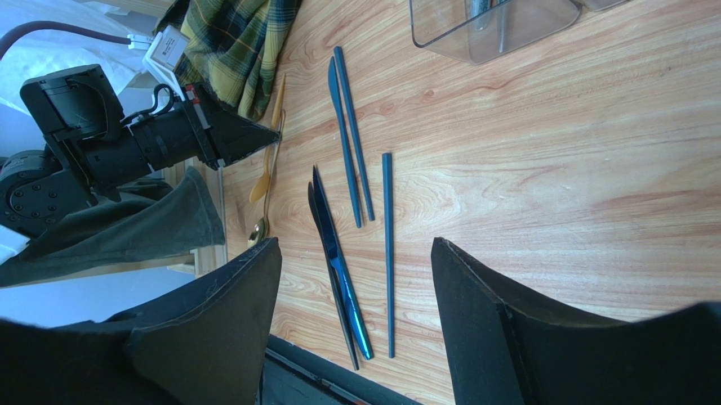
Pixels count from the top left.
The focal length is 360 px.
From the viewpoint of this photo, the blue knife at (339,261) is thirty-nine centimetres away.
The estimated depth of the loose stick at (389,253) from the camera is thirty-three centimetres.
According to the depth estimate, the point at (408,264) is thirty-two centimetres from the camera.
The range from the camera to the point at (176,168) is eighty centimetres.
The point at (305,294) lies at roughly forty-five centimetres from the camera.
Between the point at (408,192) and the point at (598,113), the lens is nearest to the point at (598,113).
